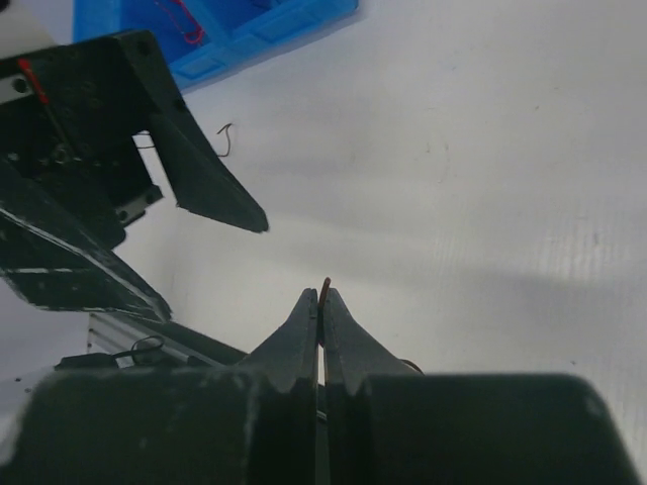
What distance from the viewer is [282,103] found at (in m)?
0.452

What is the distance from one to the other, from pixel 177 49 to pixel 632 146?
1.754 ft

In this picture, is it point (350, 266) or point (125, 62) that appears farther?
point (350, 266)

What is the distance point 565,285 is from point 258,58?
0.418 meters

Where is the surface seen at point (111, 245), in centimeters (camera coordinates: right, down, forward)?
(-12.0, -0.2, 22.0)

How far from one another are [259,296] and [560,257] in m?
0.311

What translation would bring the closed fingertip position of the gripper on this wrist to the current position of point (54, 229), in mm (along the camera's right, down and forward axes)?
(-107, -25, 7)

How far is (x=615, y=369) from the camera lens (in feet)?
0.812

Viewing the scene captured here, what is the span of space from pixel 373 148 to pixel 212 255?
10.57 inches

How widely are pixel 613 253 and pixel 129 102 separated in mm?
306

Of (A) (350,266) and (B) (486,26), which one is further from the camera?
(A) (350,266)

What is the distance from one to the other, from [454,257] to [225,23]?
0.340 metres

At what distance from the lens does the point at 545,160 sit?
278 mm

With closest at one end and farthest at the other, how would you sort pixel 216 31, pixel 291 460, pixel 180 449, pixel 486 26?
pixel 180 449
pixel 291 460
pixel 486 26
pixel 216 31

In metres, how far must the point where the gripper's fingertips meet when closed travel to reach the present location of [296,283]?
0.278

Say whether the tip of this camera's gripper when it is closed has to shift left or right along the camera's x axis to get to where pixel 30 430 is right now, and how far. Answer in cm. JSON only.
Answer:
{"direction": "left", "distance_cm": 2.2}

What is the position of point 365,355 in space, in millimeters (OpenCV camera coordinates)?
(9, 23, 84)

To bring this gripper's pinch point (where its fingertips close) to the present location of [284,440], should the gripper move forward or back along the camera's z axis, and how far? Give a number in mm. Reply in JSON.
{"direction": "back", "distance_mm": 100}

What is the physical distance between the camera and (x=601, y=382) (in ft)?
0.827

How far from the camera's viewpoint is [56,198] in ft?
0.653

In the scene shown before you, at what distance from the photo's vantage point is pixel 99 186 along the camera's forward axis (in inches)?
8.46

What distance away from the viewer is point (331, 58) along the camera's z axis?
16.06 inches

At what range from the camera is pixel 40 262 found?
177 millimetres

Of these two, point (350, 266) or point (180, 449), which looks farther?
point (350, 266)

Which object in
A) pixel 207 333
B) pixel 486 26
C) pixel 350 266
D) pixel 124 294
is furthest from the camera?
pixel 207 333

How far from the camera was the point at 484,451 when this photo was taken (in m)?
0.029

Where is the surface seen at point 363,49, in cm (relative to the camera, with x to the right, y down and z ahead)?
(3.8, -19.4, 38.2)
